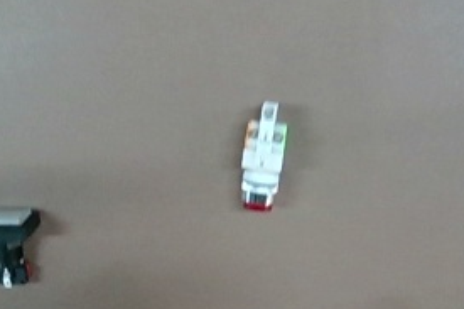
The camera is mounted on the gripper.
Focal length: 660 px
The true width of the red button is 1.2 inches.
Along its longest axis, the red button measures 3.2 inches.
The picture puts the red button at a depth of 19.2 inches.
